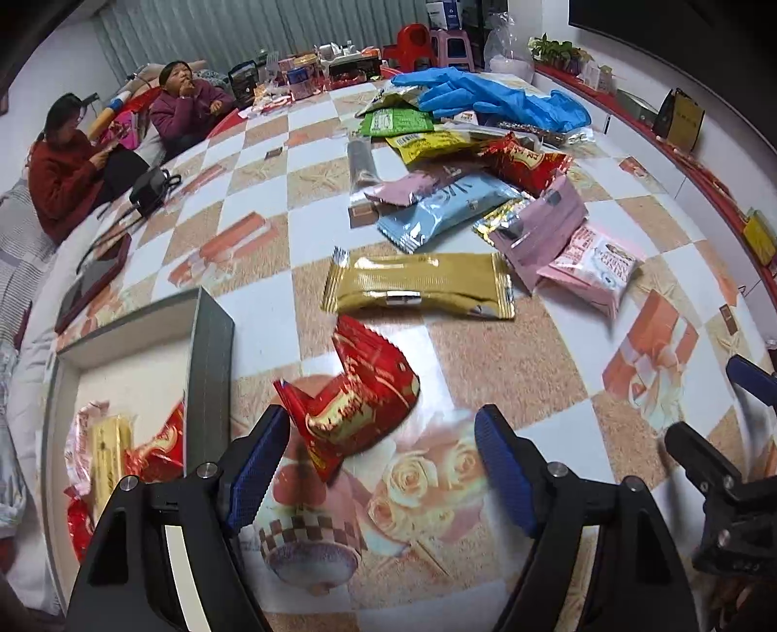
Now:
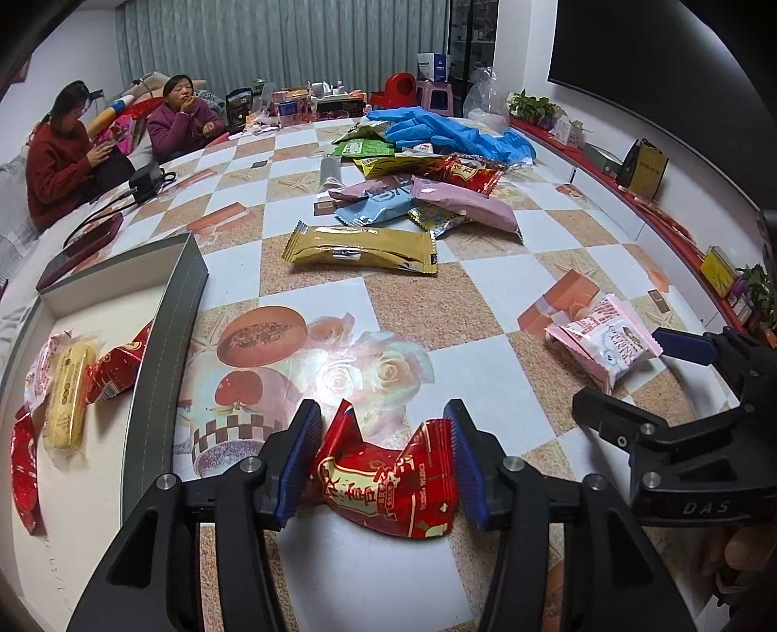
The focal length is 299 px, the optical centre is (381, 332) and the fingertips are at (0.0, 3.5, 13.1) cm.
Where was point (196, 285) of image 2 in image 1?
[223, 347]
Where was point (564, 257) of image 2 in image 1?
[643, 272]
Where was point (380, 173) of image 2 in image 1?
[425, 162]
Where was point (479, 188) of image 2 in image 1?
[547, 179]
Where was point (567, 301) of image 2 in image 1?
[650, 339]
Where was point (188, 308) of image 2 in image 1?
[219, 386]
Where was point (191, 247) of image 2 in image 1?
[206, 300]
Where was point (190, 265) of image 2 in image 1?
[210, 323]
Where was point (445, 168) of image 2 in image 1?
[503, 151]
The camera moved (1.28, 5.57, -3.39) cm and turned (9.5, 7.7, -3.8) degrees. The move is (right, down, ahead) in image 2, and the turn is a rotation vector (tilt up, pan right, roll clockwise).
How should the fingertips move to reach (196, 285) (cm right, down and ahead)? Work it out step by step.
Match in image 1: (223, 347)
Lens distortion: too large to triangulate
Depth ≈ 16.4 cm
Right of the camera ≈ -11.9 cm
Down from the camera ≈ -3.0 cm
From the fingertips = (right, down, depth) - fingertips = (-11.9, -3.0, 16.4) - (0.0, 3.5, 13.1) = (-11.9, -6.5, 3.3) cm
Would the fingertips close on that exact spot? no
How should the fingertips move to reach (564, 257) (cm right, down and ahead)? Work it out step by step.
Match in image 1: (643, 272)
Lens distortion: large, but it mostly cancels out here
Corrected for the turn = (643, 272) rotated by (-9.5, -7.7, 3.8) degrees = (578, 340)
Parallax in y = 340 - 257 = 83 px
Pixels from centre = 340 - 332 = 8 px
Depth = (focal length · move down - pixels from centre · move ahead) / parallax = (299 · 5.57 - 8 · (-3.39)) / 83 = (1665.43 - (-27.12)) / 83 = 1692.55 / 83 = 20.4 cm
Right of the camera ≈ 14.9 cm
Down from the camera ≈ -6.1 cm
From the fingertips = (right, down, depth) - fingertips = (14.9, -6.1, 20.4) - (0.0, 3.5, 13.1) = (14.9, -9.6, 7.3) cm
Would the fingertips close on that exact spot? no
